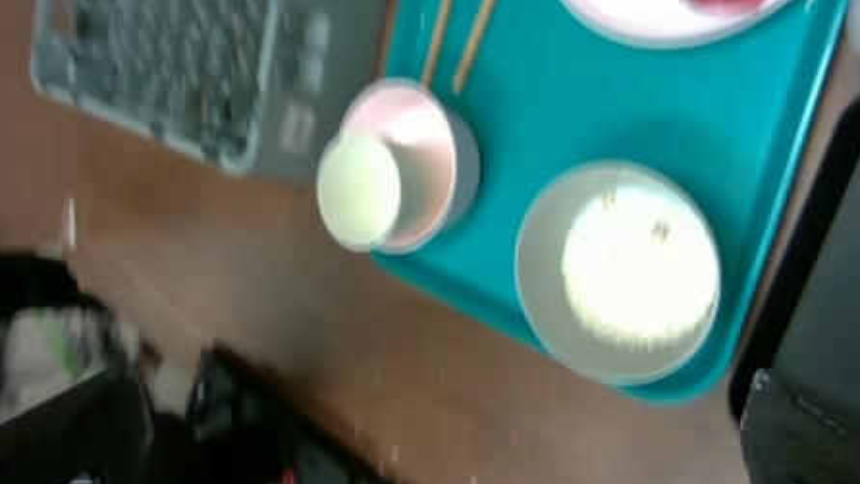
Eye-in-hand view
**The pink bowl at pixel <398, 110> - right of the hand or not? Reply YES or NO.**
NO

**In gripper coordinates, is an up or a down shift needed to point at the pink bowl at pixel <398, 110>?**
down

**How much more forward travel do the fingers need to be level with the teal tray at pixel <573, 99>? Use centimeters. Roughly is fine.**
approximately 33 cm

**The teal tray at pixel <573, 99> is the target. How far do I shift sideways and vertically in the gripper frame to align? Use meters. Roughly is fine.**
0.08 m right, then 0.06 m down

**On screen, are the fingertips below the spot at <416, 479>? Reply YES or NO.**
NO

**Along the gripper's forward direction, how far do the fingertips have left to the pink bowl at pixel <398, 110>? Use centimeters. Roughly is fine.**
approximately 36 cm

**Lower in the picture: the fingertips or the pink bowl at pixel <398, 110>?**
the fingertips

